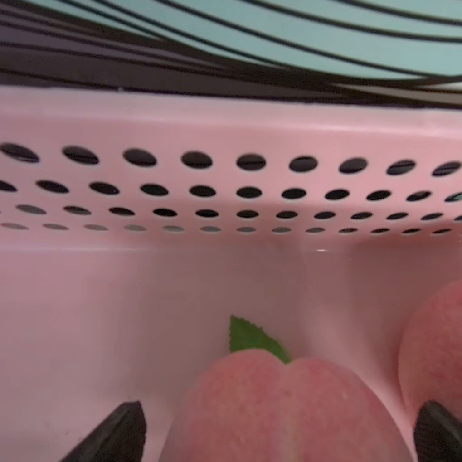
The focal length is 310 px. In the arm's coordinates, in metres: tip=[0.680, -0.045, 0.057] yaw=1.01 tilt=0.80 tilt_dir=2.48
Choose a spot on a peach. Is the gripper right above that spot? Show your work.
Peach: pixel (284, 435)
Going straight down, the gripper lands at: (276, 416)
Offset right in the picture: about -0.001 m
Offset up in the picture: about -0.001 m
Picture right, in the arm's axes = (cos(yaw), sin(yaw)) = (cos(1.01), sin(1.01)) = (0.532, 0.847)
Picture up, in the arm's axes = (-sin(yaw), cos(yaw)) = (-0.847, 0.532)
Move = offset right * picture right + offset up * picture up = -0.001 * (0.532, 0.847) + (-0.001) * (-0.847, 0.532) = (0.000, -0.001) m
New position = tip + move = (0.680, -0.045) + (0.000, -0.001) = (0.680, -0.046) m
Length of the move = sqrt(0.000^2 + (-0.001)^2) = 0.001 m
Lined up (within 0.02 m)? 0.001 < 0.02, so yes
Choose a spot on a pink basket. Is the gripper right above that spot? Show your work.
Pink basket: pixel (69, 227)
Going straight down, the gripper lands at: (276, 416)
Offset right in the picture: about -0.080 m
Offset up in the picture: about 0.061 m
Picture right, in the arm's axes = (cos(yaw), sin(yaw)) = (cos(1.01), sin(1.01)) = (0.532, 0.847)
Picture up, in the arm's axes = (-sin(yaw), cos(yaw)) = (-0.847, 0.532)
Move = offset right * picture right + offset up * picture up = -0.080 * (0.532, 0.847) + 0.061 * (-0.847, 0.532) = (-0.094, -0.035) m
New position = tip + move = (0.680, -0.045) + (-0.094, -0.035) = (0.586, -0.080) m
Length of the move = sqrt((-0.094)^2 + (-0.035)^2) = 0.100 m
Lined up (within 0.02 m)? 0.100 >= 0.02, so no
